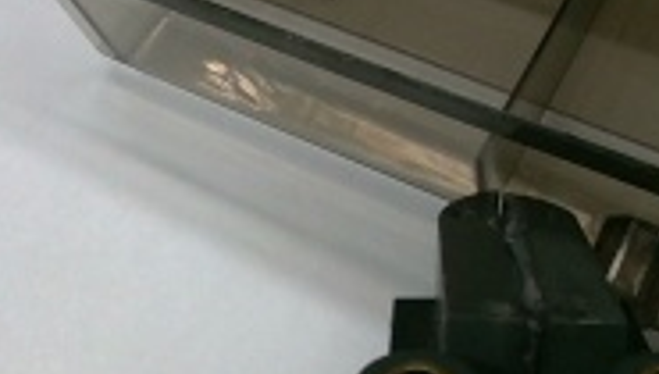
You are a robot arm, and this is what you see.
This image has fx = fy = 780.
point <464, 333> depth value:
70 millimeters
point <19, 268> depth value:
134 millimeters
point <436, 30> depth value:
135 millimeters
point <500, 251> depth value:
78 millimeters
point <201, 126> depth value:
139 millimeters
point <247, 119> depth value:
138 millimeters
